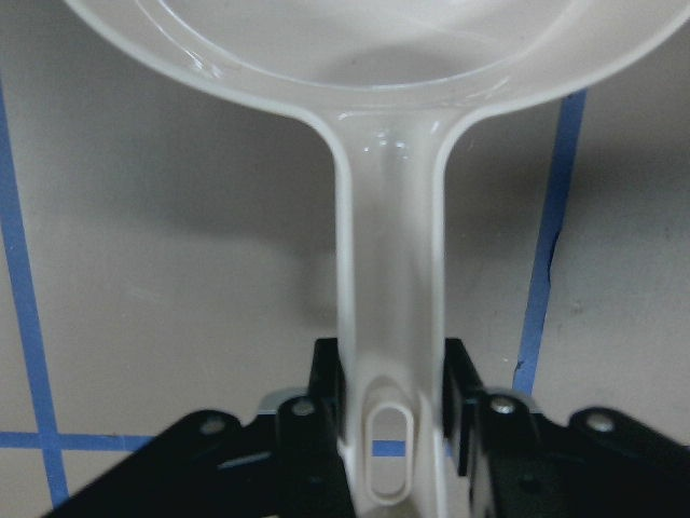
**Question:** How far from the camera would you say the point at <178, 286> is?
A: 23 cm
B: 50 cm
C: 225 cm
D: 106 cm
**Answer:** A

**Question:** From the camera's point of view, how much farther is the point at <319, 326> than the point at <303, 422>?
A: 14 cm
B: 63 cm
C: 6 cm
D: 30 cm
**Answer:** A

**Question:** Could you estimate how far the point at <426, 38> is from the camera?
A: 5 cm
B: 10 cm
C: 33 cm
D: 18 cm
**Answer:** D

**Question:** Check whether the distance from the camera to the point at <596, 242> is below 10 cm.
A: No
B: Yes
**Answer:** A

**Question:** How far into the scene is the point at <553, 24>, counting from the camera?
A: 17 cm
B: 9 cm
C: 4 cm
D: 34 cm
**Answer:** A

